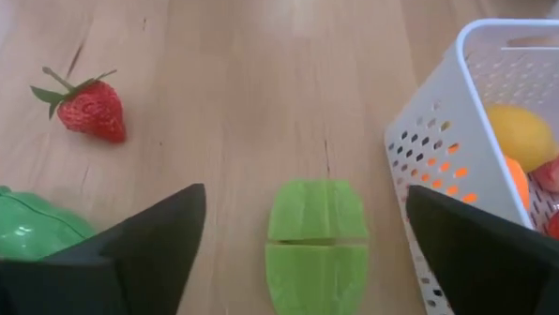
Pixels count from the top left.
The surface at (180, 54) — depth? 204 mm.
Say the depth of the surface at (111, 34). 200 mm.
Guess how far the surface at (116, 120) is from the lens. 165 mm.
